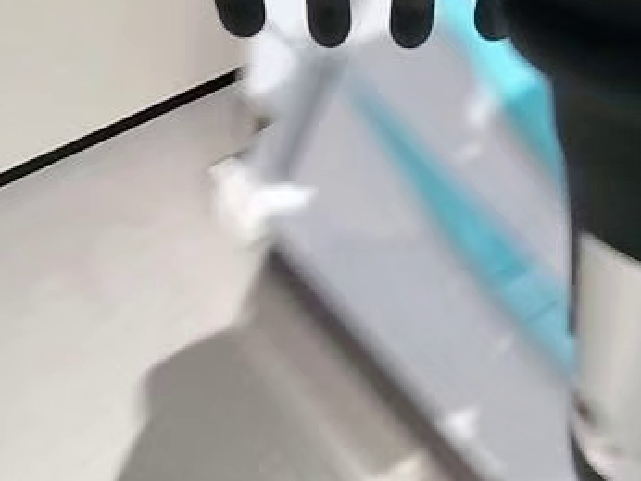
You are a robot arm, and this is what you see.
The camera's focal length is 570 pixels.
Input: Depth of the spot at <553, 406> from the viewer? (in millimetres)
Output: It's about 446 millimetres away.
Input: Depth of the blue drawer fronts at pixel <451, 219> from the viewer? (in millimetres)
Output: It's about 427 millimetres away.
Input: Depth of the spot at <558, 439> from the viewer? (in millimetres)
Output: It's about 458 millimetres away.
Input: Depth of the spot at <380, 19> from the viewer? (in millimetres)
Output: It's about 383 millimetres away.
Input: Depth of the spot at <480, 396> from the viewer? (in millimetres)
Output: It's about 508 millimetres away.
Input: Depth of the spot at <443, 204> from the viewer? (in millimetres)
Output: It's about 427 millimetres away.
